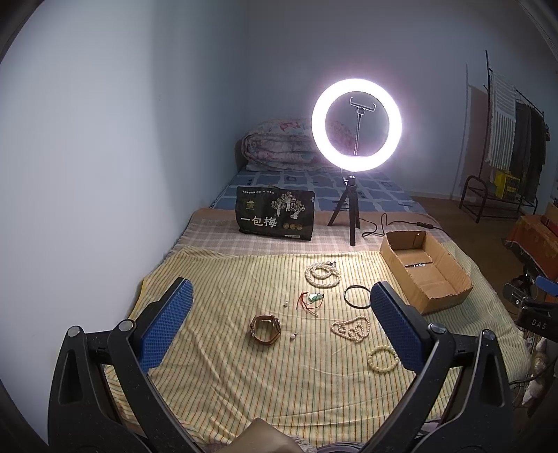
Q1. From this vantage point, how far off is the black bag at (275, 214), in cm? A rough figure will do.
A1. 64 centimeters

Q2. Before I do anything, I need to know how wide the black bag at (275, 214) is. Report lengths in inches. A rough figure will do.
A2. 6 inches

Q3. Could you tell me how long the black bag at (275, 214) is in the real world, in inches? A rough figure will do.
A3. 9 inches

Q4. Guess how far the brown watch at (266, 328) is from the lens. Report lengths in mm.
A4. 374 millimeters

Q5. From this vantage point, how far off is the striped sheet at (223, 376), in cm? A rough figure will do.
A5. 28 centimeters

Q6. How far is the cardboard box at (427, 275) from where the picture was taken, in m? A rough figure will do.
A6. 0.47 meters

